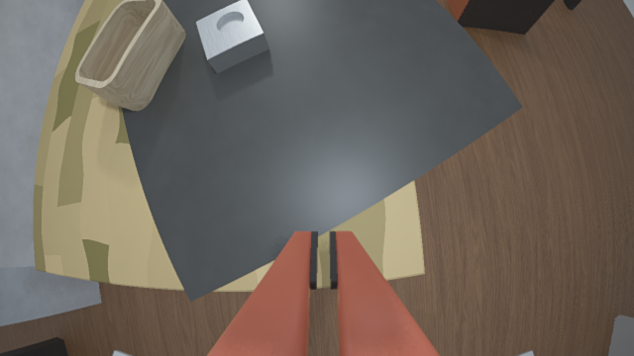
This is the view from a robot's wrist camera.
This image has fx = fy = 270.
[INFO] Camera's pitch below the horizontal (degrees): 80°
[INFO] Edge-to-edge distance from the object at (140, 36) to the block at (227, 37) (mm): 28 mm
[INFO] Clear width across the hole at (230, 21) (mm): 30 mm
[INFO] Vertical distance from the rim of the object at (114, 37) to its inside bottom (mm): 56 mm
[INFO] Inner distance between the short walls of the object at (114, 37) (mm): 104 mm
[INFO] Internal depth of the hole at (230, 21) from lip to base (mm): 7 mm
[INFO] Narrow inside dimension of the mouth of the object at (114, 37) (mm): 73 mm
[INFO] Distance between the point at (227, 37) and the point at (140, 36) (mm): 91 mm
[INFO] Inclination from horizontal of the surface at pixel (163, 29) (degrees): 90°
